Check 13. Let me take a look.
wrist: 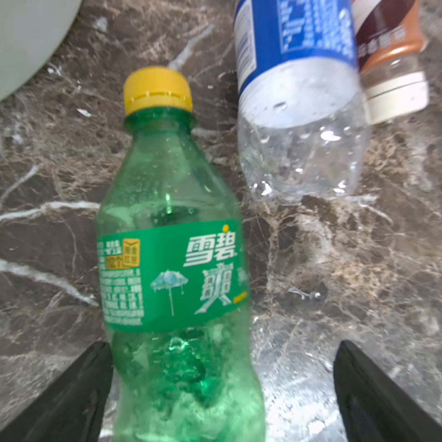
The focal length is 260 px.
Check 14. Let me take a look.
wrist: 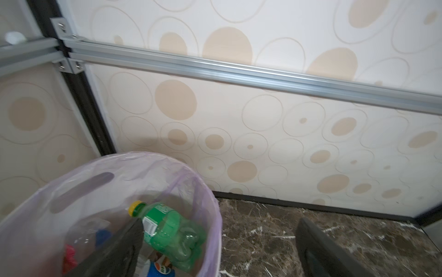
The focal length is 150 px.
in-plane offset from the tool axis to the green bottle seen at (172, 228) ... 0.072 meters left, 0.138 meters down.
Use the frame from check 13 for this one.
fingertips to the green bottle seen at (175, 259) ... 0.039 meters.
